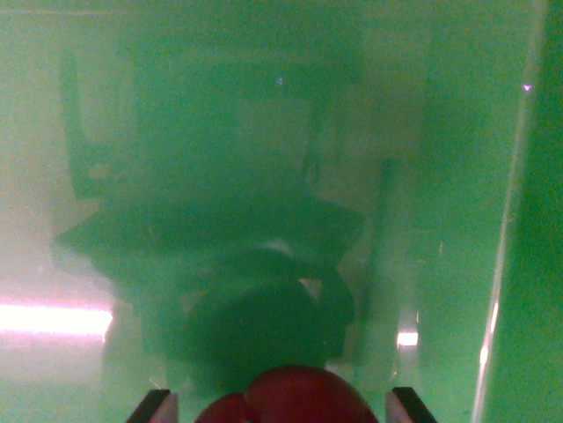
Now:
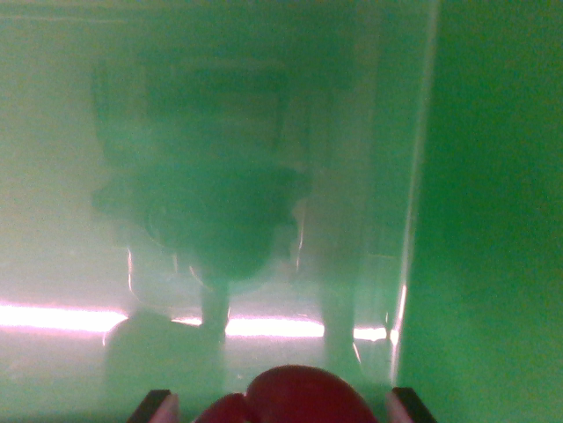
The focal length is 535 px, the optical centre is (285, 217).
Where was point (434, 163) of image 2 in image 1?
[550, 142]
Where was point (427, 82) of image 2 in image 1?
[540, 29]
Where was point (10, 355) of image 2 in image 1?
out of view
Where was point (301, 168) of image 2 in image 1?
[362, 149]
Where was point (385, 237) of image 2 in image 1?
[473, 244]
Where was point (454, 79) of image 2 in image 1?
out of view
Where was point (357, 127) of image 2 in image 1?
[442, 91]
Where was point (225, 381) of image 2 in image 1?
hidden
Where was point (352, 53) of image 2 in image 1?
out of view
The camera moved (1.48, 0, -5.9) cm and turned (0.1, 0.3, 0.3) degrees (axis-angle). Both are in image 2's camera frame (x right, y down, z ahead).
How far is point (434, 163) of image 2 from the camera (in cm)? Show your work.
In image 1: (550, 142)
Lens distortion: small
Corrected for the turn = (550, 142) rotated by (-0.1, -0.3, -0.3) degrees = (546, 142)
Disparity in x = 546 − 434 = 112 px
Pixels from centre = 546 − 285 = 261 px
Depth = (focal length × move right − pixels from centre × move ahead) ÷ disparity = (535 × 1.48 − 261 × (-5.9)) ÷ 112 = (791.8 − (-1539.9)) ÷ 112 = 2331.7 ÷ 112 = 20.8 cm
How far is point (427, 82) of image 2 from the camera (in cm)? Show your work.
In image 1: (540, 29)
Lens distortion: small
Corrected for the turn = (540, 29) rotated by (-0.1, -0.3, -0.3) degrees = (535, 29)
Disparity in x = 535 − 427 = 108 px
Pixels from centre = 535 − 285 = 250 px
Depth = (focal length × move right − pixels from centre × move ahead) ÷ disparity = (535 × 1.48 − 250 × (-5.9)) ÷ 108 = (791.8 − (-1475)) ÷ 108 = 2266.8 ÷ 108 = 21.0 cm
